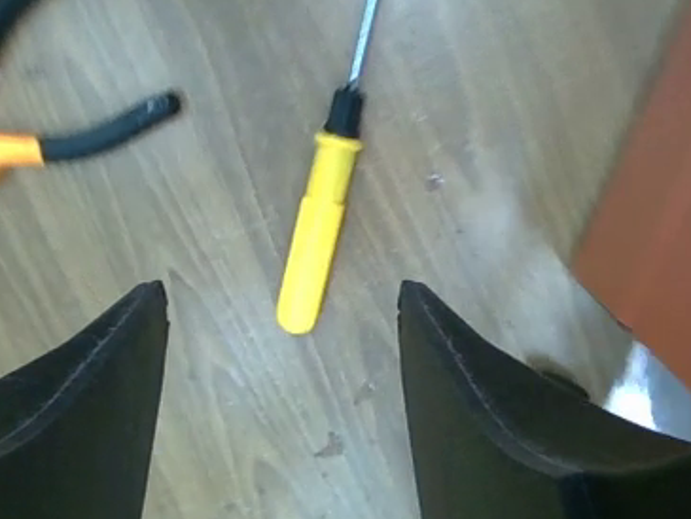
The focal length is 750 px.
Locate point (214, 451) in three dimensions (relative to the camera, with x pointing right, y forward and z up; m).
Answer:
(-0.057, 0.329, -0.083)

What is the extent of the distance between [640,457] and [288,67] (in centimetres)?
24.9

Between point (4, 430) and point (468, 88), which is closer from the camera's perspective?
point (4, 430)

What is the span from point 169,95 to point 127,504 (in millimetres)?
205

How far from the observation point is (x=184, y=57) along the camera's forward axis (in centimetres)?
29.4

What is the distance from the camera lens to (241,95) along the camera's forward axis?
0.296 m

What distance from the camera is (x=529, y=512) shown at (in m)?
0.064

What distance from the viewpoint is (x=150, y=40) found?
11.54 inches

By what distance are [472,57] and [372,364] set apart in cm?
13.1

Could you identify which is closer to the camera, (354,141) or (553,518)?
(553,518)

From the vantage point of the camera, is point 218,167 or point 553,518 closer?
point 553,518

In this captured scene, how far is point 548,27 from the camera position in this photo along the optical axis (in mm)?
283

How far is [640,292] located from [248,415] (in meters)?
0.174

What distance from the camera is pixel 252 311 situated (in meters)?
0.314

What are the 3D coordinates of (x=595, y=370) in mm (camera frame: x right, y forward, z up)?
(101, 310, -44)

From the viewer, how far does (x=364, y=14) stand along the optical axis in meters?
0.285

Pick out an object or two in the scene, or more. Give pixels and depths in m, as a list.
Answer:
- yellow-handled screwdriver (322, 226): 0.289 m

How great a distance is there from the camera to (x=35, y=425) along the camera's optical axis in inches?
3.18
